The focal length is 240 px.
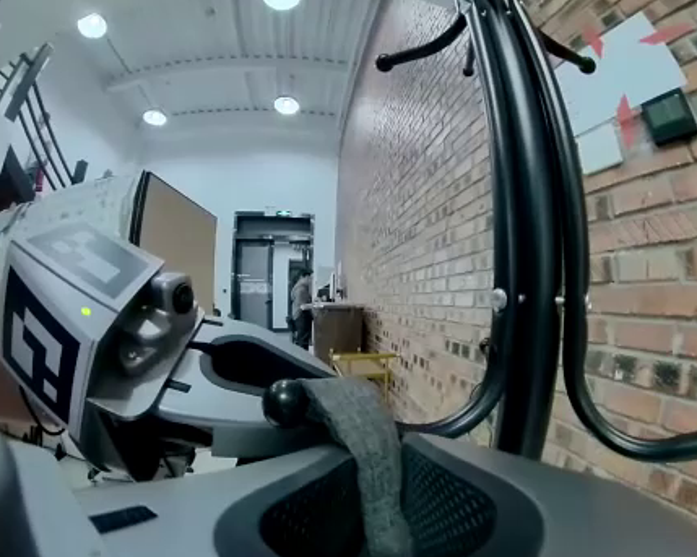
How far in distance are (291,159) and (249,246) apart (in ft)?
6.786

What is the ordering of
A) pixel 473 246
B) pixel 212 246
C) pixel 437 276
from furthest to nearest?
pixel 212 246
pixel 437 276
pixel 473 246

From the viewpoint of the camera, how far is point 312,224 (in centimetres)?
524.0

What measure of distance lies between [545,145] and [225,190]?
6.027 m

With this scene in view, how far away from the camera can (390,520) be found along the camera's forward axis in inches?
2.96

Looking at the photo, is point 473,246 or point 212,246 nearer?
point 473,246

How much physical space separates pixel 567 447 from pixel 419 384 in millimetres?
741

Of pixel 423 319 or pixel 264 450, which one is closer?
pixel 264 450

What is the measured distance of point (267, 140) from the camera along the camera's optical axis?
5.296 metres

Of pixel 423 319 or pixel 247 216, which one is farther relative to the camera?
pixel 247 216

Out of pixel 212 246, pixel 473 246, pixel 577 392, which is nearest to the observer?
pixel 577 392

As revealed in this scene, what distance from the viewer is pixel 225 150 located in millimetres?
5183

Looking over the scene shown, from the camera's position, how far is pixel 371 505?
7.9 cm

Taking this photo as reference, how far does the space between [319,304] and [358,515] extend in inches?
74.56

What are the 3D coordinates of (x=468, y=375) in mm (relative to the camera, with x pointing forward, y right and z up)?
(677, 380, -308)

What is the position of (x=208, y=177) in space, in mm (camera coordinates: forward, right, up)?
(5114, -3070, 2235)

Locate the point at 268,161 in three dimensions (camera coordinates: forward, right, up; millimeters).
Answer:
(5276, -1773, 2565)

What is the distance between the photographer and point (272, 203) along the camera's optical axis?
523.9 cm

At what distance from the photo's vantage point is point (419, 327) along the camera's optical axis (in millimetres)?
1060

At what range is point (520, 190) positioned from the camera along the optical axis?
0.355 feet

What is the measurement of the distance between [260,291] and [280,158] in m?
2.915

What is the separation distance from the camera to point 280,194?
526.2 centimetres

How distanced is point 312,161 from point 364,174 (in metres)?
3.402
